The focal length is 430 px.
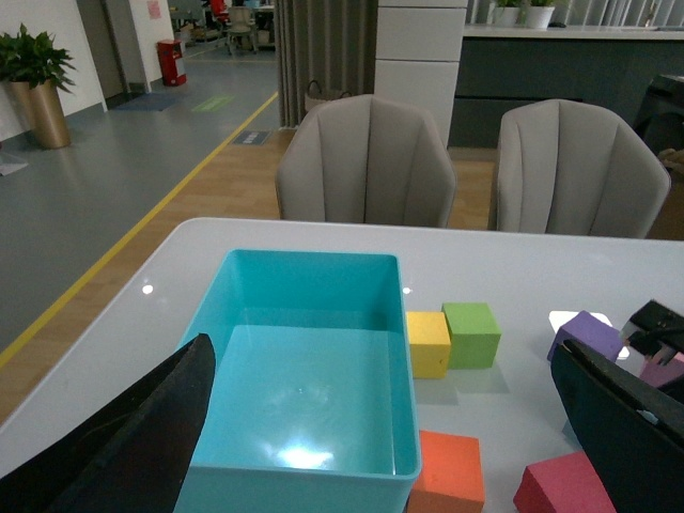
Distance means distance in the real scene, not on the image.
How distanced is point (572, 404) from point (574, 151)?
3.440 ft

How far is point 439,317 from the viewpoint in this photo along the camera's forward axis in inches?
21.33

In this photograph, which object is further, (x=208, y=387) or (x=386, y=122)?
(x=386, y=122)

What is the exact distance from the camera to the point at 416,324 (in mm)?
532

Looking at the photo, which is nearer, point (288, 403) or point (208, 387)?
point (208, 387)

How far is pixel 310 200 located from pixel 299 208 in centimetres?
3.2

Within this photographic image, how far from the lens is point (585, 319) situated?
0.543m

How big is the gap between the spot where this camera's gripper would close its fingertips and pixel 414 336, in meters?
0.424

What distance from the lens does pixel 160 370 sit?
0.084 m

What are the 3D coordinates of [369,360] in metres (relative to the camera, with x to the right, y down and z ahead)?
(0.037, 0.129, 0.565)

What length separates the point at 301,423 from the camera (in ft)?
1.585

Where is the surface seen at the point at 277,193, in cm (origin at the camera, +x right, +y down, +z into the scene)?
(-14.7, -15.8, 97.8)

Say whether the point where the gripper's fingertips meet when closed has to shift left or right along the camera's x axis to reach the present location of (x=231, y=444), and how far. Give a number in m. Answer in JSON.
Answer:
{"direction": "left", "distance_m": 0.128}

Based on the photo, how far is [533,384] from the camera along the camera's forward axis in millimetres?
534

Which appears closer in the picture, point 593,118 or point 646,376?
point 646,376

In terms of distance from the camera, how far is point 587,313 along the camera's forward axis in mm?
551

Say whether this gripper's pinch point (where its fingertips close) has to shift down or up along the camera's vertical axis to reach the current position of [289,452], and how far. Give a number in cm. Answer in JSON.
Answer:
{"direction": "down", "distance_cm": 18.1}

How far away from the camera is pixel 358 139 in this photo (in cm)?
98.0

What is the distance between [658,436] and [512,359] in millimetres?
541

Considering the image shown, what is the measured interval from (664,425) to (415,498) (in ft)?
1.109

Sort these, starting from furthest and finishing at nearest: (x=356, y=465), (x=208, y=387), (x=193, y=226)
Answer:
(x=193, y=226)
(x=356, y=465)
(x=208, y=387)

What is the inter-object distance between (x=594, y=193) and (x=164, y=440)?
1.118m

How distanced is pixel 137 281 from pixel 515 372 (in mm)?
615

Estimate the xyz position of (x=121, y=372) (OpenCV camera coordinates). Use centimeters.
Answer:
(-28.8, 14.3, 55.4)

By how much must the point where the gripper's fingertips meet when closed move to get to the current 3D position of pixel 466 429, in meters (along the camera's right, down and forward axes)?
(0.132, 0.166, 0.377)

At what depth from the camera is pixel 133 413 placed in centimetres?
7.2

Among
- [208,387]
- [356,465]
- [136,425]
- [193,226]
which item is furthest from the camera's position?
[193,226]
